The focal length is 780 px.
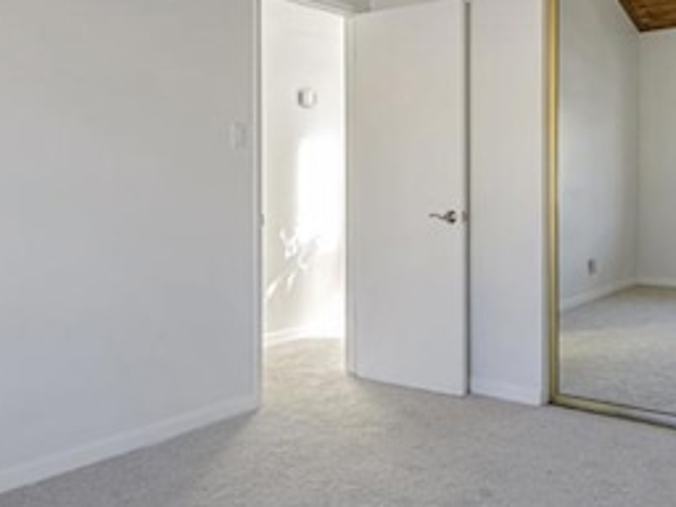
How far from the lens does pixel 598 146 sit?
3728 mm

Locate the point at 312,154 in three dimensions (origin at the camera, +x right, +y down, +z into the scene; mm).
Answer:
(-158, -728, 5705)

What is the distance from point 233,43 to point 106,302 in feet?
4.26

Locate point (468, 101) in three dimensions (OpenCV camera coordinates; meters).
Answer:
(0.69, -0.80, 4.00)

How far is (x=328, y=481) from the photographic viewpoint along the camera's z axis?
3.10m

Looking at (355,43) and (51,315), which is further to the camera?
(355,43)

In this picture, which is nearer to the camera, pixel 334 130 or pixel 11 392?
pixel 11 392

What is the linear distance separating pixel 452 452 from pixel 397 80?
1984 mm

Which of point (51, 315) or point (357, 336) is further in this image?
point (357, 336)

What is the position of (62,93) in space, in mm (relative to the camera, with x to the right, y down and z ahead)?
(-1063, -646, 3260)

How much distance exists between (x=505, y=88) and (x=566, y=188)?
23.6 inches

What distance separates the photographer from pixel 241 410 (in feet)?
13.1

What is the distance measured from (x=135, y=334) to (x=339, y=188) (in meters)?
2.65

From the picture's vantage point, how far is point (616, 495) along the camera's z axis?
279 cm

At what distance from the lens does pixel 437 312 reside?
4.19 metres

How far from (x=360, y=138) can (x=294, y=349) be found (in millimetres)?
1601

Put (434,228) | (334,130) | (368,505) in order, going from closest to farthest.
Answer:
(368,505) < (434,228) < (334,130)

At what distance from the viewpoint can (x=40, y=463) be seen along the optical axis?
3348 mm

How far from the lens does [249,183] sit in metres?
3.89

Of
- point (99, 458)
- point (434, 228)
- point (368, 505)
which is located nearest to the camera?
point (368, 505)

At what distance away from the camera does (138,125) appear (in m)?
3.50

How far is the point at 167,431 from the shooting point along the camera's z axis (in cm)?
373

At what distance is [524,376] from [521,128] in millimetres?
1251
